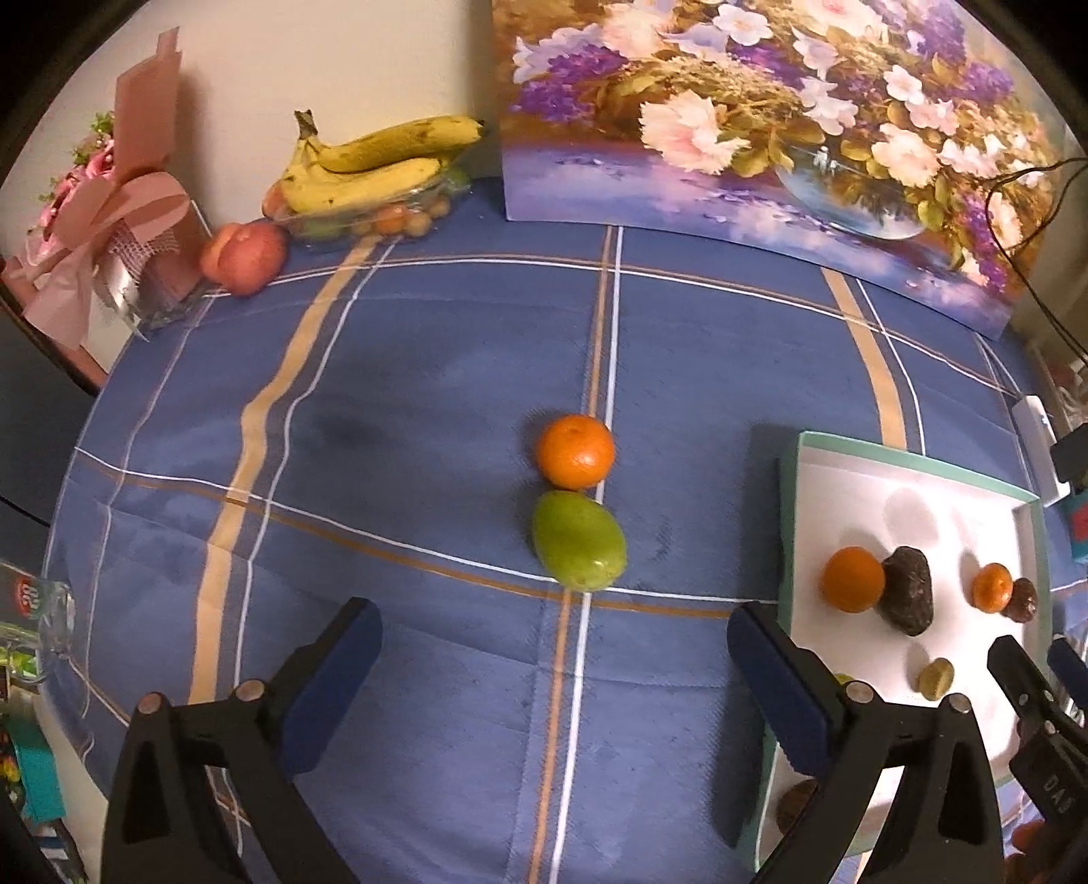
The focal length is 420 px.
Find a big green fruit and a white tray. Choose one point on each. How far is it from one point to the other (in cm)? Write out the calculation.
Big green fruit: pixel (579, 541), depth ≈ 17.6 cm
White tray: pixel (848, 492), depth ≈ 20.4 cm
Difference in the image plane ≈ 16.8 cm
Depth difference = 20.4 - 17.6 = 2.8 cm
Total distance = √(difference in the image plane² + depth difference²) = √(16.8² + 2.8²) = 17.0 cm
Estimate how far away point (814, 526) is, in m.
0.199
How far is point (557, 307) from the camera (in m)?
0.266
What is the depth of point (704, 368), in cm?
24.1
